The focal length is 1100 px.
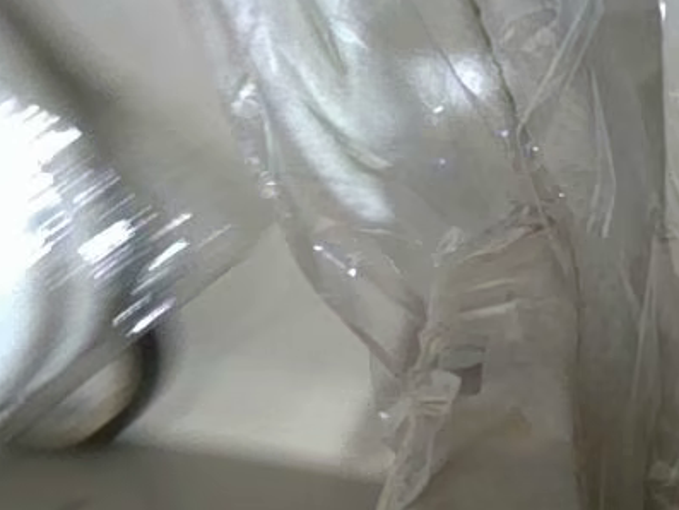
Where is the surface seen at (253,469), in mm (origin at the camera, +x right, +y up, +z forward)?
(-23, -63, 325)

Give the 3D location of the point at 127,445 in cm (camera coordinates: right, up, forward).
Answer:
(-6.0, -5.7, 33.5)

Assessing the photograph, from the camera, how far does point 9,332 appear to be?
28.2 cm

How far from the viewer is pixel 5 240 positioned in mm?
275

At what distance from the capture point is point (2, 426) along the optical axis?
0.31m

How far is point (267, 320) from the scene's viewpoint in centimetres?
31.5

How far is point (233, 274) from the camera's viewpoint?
31.4 centimetres

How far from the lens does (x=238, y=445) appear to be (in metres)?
0.33

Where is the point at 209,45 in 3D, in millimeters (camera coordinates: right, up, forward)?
(-31, 52, 290)

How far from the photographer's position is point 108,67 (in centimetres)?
30.4

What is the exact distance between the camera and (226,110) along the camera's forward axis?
295mm

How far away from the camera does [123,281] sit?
30.1 cm
